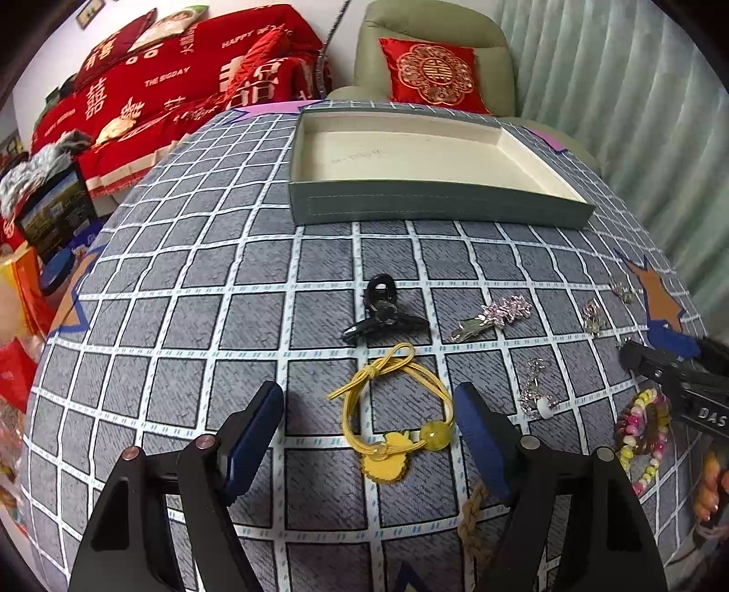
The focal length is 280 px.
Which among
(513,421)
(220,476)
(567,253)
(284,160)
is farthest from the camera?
(284,160)

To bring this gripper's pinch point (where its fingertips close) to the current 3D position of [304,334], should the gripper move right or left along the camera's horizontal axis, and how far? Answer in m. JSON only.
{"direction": "left", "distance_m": 0.032}

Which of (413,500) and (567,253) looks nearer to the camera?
(413,500)

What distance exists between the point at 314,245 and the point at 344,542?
167 millimetres

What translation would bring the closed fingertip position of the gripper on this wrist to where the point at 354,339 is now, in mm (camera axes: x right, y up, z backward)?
(-6, 20, -11)

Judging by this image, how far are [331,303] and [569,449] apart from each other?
0.16 meters

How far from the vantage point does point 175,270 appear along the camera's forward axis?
160 millimetres

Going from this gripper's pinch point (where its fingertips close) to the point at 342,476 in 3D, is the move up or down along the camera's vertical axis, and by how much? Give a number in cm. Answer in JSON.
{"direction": "down", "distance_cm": 3.4}

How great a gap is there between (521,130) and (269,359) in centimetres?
66.2

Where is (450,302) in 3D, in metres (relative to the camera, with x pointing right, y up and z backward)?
(0.048, 0.005, -0.158)

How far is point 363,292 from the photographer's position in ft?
0.52

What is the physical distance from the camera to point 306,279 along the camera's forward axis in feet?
0.53

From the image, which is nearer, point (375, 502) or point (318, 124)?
point (375, 502)

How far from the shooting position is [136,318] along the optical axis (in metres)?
0.14

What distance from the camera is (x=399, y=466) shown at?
10.1cm

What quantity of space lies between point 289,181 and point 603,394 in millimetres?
247

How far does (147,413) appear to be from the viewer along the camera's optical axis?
4.17 inches

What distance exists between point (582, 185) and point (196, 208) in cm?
52.6

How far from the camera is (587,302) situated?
168 millimetres

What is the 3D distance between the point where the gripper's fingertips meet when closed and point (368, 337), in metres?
0.03

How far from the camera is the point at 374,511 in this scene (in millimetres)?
95

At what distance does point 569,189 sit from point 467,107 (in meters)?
0.90

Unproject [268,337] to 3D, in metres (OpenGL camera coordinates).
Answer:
(-0.051, -0.013, -0.139)

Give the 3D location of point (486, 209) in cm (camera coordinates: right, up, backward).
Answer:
(9.4, 8.1, -19.9)

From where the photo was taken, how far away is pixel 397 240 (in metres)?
0.18

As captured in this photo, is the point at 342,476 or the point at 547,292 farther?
the point at 547,292

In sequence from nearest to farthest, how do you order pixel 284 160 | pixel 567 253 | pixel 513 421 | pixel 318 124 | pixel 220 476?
1. pixel 220 476
2. pixel 513 421
3. pixel 567 253
4. pixel 284 160
5. pixel 318 124
